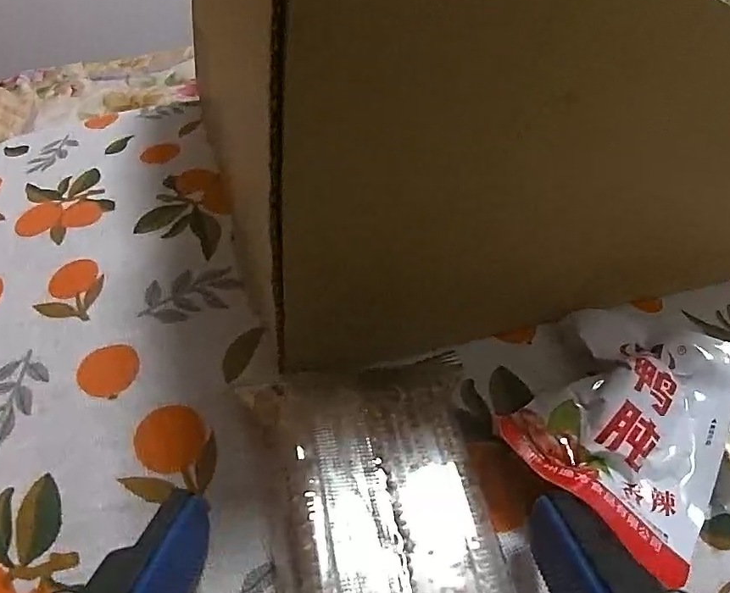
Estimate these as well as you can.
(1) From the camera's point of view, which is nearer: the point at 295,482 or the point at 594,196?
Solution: The point at 295,482
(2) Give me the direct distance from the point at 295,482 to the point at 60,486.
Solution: Approx. 3 in
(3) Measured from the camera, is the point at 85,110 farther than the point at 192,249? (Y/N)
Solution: Y
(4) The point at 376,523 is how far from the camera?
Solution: Approx. 4 in
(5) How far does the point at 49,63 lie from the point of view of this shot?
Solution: Approx. 60 in
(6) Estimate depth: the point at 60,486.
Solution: Approx. 4 in
